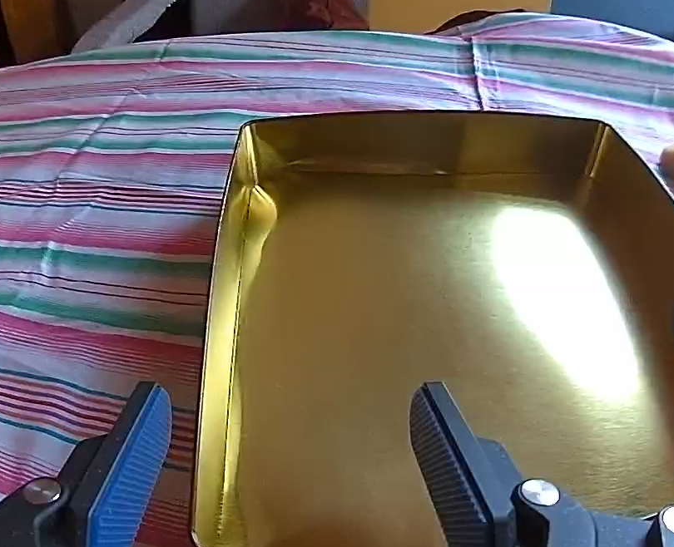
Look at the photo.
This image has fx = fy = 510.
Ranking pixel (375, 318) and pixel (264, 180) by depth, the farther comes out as pixel (264, 180).
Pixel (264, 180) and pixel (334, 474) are 8.4 in apart.
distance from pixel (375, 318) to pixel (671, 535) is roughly 8.7 in
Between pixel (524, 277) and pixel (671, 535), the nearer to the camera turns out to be pixel (671, 535).
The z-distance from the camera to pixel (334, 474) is 8.6 in.
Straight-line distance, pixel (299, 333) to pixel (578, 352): 6.2 in.
